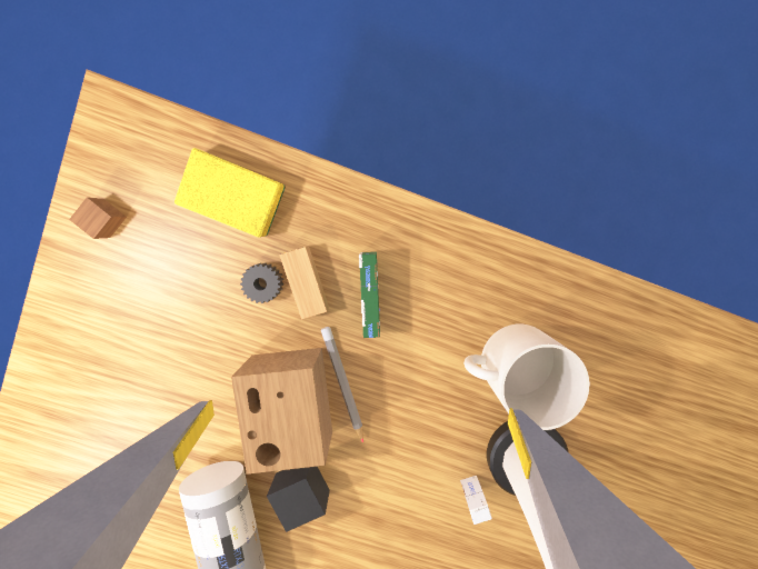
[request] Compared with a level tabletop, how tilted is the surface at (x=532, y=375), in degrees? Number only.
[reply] 0
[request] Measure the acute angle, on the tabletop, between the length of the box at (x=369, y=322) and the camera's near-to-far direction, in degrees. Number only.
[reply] 2
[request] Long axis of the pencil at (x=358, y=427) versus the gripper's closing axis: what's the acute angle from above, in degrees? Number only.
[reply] 72
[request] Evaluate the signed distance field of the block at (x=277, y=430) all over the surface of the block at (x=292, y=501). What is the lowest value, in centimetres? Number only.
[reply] 2.6
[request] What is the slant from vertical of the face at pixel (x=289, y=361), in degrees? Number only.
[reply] 0
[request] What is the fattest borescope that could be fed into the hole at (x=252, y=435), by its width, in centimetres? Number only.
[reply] 0.9
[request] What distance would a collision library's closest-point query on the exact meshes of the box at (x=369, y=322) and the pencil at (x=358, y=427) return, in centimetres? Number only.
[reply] 3.4
